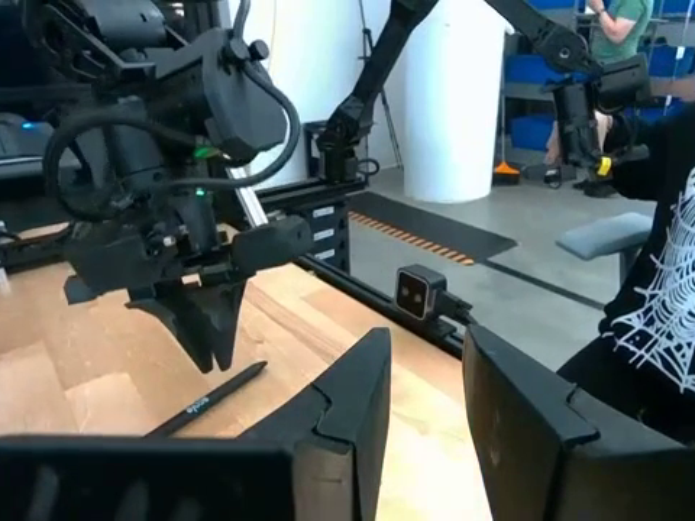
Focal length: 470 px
* **further back: pixel (481, 183) or pixel (676, 168):** Pixel (481, 183)
* **pixel (304, 26) ↔ pixel (481, 183) distance:** 173.1 centimeters
* **farther target (pixel (304, 26), pixel (672, 206)):** Pixel (304, 26)
* **dist pixel (469, 54) to pixel (524, 452):** 345.0 centimeters
